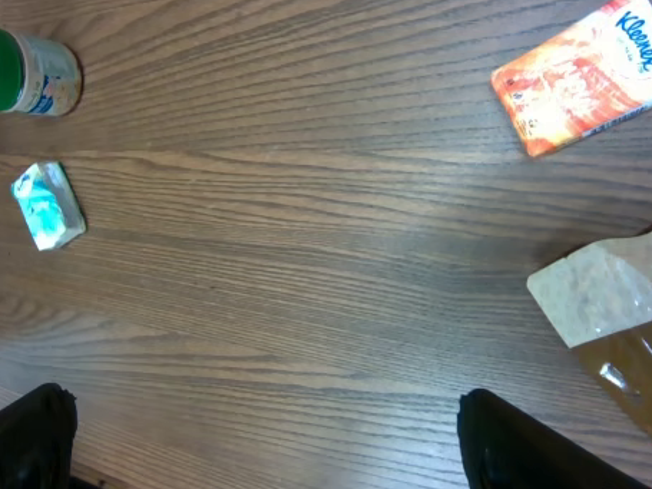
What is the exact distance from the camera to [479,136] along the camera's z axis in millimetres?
297

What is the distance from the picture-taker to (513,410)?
0.280ft

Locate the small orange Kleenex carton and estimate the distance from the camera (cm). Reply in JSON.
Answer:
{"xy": [592, 72], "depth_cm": 24.7}

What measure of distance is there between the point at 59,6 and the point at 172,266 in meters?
0.262

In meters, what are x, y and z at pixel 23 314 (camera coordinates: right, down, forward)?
(-0.343, 0.080, 0.493)

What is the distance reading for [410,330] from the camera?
334mm

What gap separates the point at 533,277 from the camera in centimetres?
28.2

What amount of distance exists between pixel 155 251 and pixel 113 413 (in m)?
0.192

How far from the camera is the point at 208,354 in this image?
40.3cm

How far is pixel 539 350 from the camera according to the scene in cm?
30.6

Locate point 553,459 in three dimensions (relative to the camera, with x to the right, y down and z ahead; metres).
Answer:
(0.033, 0.031, 0.071)

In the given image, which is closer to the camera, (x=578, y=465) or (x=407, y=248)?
(x=578, y=465)

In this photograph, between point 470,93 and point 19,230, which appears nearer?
point 470,93

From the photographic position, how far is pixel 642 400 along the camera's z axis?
0.260 metres

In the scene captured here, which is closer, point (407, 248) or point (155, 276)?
point (407, 248)

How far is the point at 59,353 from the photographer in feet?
1.576

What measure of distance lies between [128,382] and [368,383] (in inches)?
9.87

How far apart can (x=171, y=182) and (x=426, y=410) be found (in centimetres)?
27.0
